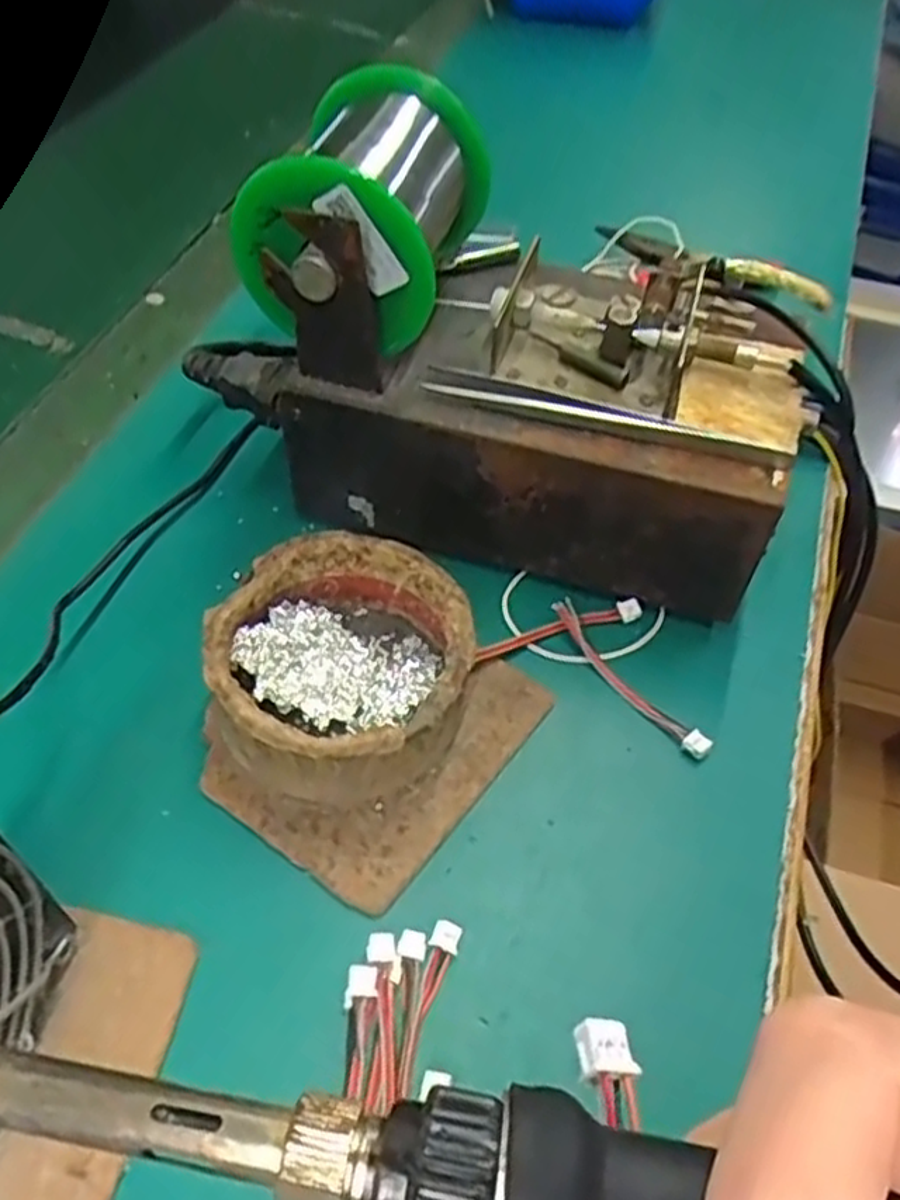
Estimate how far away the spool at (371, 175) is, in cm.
31.3
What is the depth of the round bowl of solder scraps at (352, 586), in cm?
29.7
